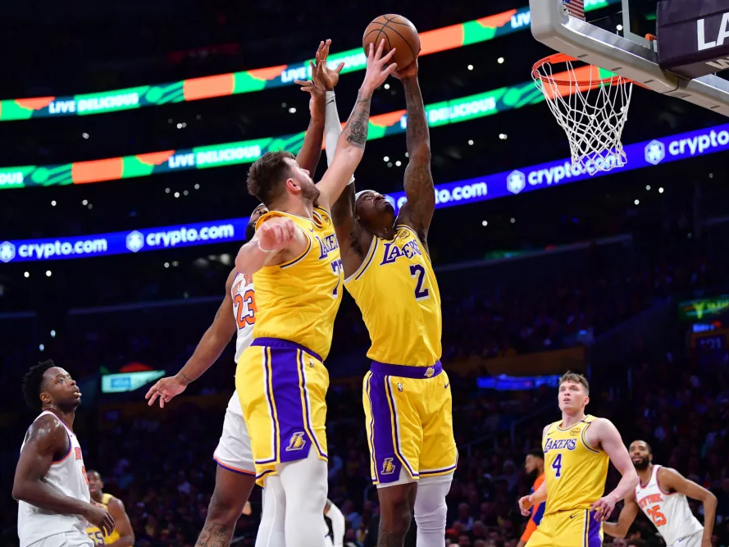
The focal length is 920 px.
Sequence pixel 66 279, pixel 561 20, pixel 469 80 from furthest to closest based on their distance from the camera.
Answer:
pixel 66 279, pixel 469 80, pixel 561 20

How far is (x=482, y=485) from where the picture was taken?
15.0 m

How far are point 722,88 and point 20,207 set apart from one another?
25643mm

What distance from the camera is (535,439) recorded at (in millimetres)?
16166

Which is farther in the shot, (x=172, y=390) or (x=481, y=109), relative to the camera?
(x=481, y=109)

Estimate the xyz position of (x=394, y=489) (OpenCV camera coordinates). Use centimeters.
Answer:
(16, 116, 493)

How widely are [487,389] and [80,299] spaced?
15027mm

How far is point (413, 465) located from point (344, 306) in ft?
66.0

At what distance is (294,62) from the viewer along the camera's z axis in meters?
25.4

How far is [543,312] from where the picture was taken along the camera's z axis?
813 inches

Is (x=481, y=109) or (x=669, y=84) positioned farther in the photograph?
(x=481, y=109)

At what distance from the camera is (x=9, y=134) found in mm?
27841

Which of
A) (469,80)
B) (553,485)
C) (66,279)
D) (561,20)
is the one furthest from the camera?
(66,279)

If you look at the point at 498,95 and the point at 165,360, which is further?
the point at 165,360

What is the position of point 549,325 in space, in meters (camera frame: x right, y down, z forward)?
(3.98, 1.11, 19.76)

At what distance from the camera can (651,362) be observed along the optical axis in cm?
1800

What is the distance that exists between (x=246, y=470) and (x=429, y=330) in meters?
1.30

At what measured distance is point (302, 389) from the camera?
3.92 metres

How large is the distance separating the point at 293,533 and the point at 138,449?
18613 mm

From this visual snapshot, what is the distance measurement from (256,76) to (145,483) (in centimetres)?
1133

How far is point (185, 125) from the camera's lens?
28.0m

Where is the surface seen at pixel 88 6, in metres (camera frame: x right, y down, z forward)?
(-8.88, -8.56, 29.38)

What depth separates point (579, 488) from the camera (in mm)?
6782
